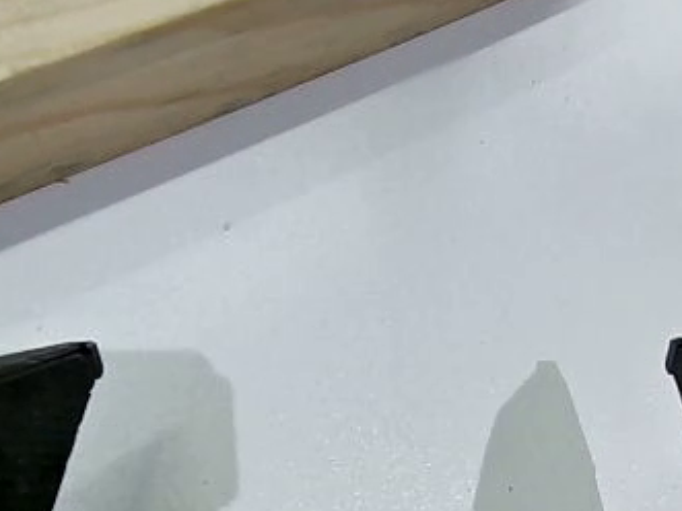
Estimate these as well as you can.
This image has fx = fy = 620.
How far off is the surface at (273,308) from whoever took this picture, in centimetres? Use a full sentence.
Looking through the camera, the surface at (273,308) is about 12.4 cm away.

